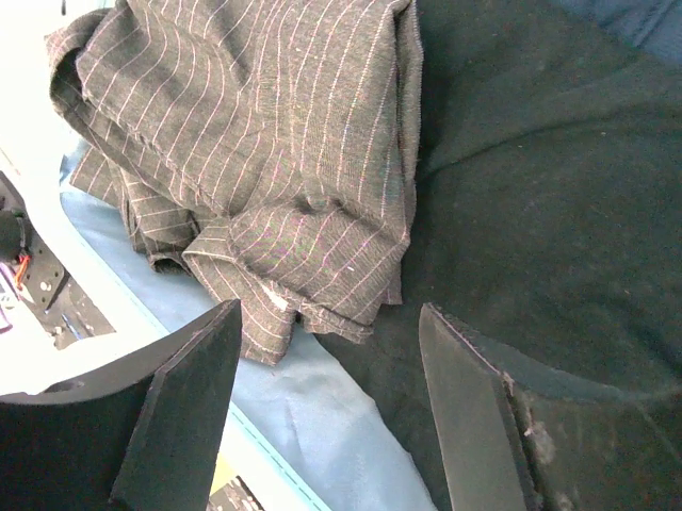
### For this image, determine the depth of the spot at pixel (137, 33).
Approx. 26.5 centimeters.

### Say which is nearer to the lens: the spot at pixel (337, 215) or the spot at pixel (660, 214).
The spot at pixel (660, 214).

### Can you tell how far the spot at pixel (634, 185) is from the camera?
Approx. 16.7 centimeters.

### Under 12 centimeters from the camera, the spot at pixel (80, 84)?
No.

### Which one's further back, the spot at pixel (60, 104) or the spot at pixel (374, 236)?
The spot at pixel (60, 104).

